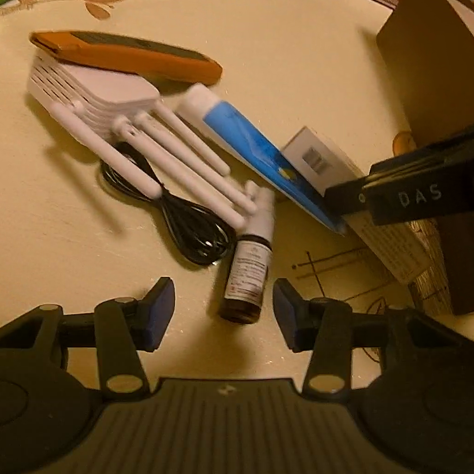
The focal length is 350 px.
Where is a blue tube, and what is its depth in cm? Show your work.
Location: (249, 148)
Edge pixels: (184, 94), (322, 199)
Size in the image = √((322 − 184)² + (199 − 94)²) = 173 px
Physical size ≈ 11.7 cm
Distance = focal length × physical size / size in the image = 350 × 11.7 / 173 = 23.7 cm
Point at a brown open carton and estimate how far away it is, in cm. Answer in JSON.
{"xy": [453, 91], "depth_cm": 25.0}
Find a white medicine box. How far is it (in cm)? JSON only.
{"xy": [321, 159], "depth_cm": 21.6}
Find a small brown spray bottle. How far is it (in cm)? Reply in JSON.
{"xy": [246, 268], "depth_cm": 18.5}
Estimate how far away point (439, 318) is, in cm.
22.6
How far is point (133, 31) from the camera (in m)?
0.278
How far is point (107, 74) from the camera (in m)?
0.199
